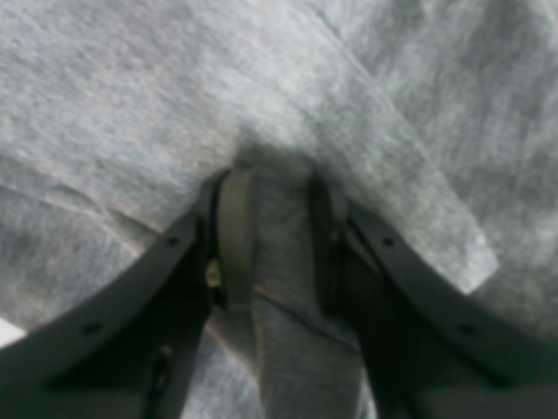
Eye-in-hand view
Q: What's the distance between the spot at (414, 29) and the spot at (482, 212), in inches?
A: ~2.6 in
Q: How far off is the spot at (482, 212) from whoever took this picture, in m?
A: ~0.108 m
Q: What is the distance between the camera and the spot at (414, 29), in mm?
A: ~112 mm
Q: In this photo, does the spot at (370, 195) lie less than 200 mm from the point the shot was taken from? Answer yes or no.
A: yes
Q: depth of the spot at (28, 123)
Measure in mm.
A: ~112 mm
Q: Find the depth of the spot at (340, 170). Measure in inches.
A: ~4.1 in
